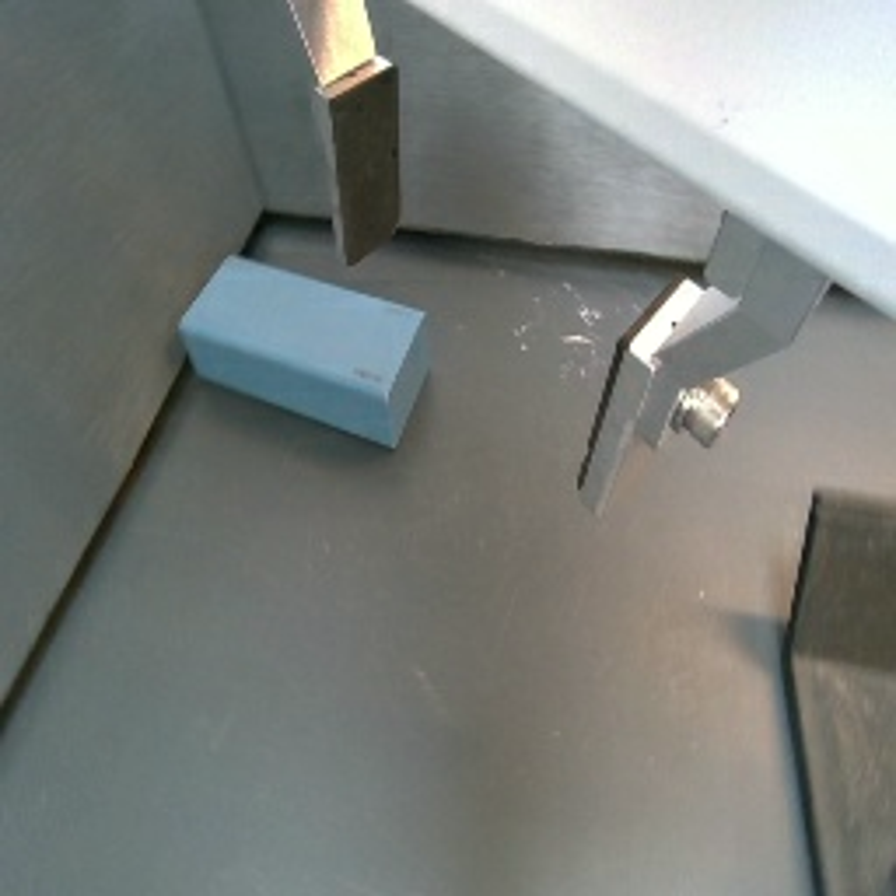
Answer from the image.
Could you tell me how long the block at (344, 358) is in the real world? -> Somewhere around 10.4 cm.
